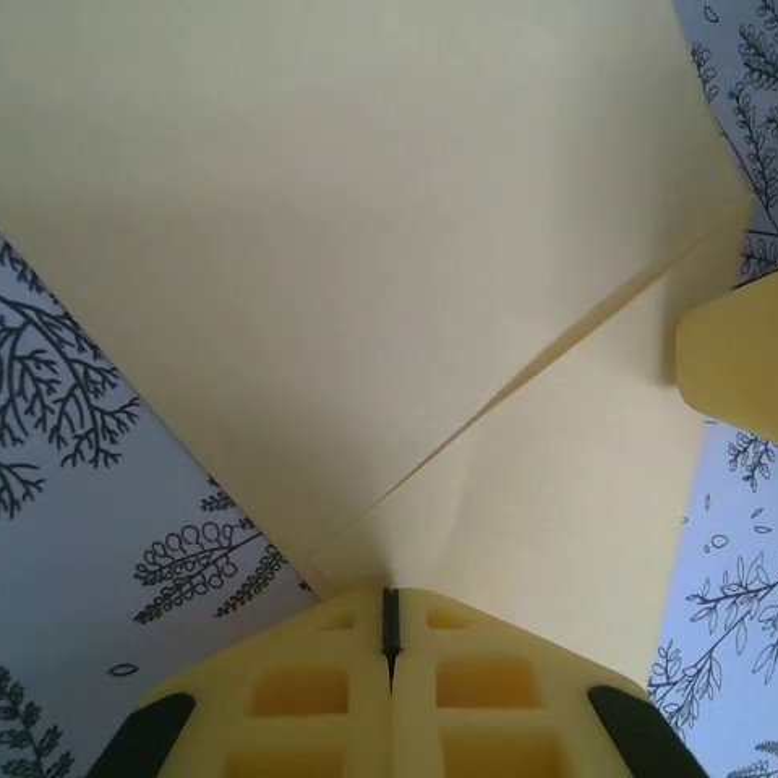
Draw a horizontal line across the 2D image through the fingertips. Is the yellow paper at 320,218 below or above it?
above

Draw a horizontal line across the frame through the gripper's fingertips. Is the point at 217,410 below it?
no

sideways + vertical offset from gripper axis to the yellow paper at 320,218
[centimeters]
left by 1.0 cm; up by 5.5 cm

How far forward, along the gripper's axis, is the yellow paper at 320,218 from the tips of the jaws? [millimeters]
21 mm

